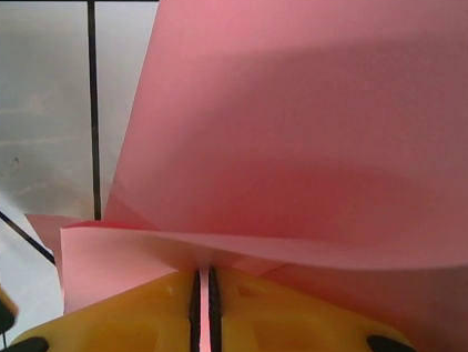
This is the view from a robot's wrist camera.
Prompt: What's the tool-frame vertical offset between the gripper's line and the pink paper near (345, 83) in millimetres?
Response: up by 47

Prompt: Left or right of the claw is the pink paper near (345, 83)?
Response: right

